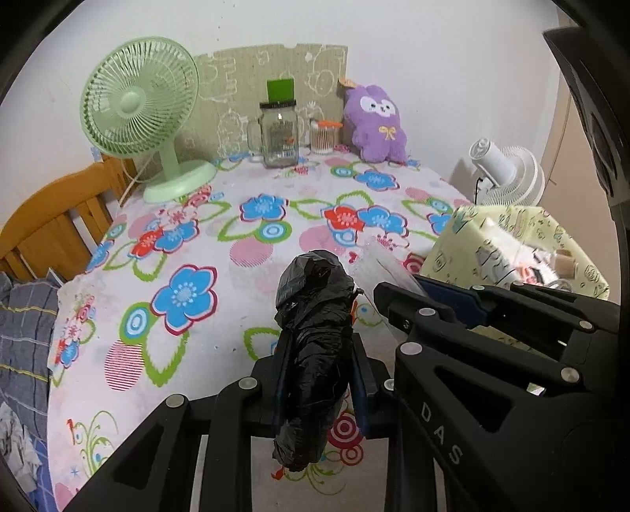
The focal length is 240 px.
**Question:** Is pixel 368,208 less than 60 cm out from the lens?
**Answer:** Yes

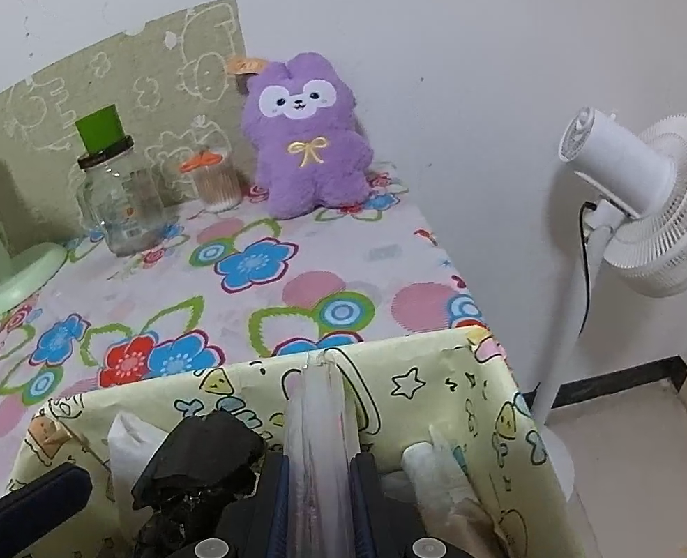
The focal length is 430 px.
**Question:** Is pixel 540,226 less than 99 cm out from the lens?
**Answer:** Yes

